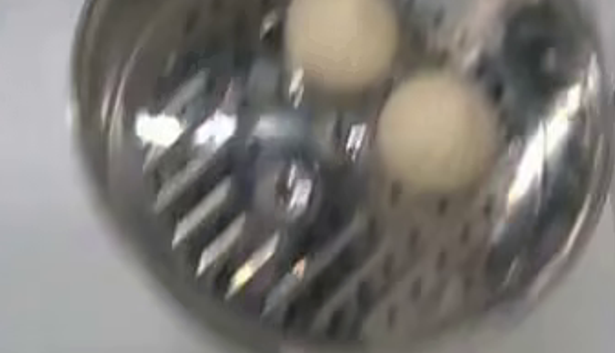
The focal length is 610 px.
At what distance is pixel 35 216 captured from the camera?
507 millimetres

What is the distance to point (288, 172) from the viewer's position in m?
0.40

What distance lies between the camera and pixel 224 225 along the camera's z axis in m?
0.38

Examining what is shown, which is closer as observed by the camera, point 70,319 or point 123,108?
point 123,108

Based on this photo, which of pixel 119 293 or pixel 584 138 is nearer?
pixel 584 138

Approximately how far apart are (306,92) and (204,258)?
0.432 feet

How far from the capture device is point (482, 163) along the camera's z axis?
38.3cm

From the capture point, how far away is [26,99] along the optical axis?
54.1 cm

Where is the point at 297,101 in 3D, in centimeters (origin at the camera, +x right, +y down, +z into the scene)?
(-0.7, -4.9, 41.1)

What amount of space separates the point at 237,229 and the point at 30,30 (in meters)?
0.32

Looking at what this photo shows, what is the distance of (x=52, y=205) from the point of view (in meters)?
0.51

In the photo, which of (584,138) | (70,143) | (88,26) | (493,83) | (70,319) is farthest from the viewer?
(70,143)

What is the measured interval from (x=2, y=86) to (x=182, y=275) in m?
0.30

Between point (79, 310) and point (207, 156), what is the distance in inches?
7.81

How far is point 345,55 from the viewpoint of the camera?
0.39 meters

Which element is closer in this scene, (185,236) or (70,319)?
(185,236)

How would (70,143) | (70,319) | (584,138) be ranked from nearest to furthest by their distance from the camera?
(584,138)
(70,319)
(70,143)

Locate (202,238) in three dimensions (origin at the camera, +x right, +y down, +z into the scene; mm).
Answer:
(-65, 39, 373)

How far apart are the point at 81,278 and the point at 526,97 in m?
0.37

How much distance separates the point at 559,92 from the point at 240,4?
21.6 cm

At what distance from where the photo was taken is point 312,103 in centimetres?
41.2

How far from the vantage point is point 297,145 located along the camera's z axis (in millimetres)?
402

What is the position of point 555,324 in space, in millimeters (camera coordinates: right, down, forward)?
(227, 136, 539)
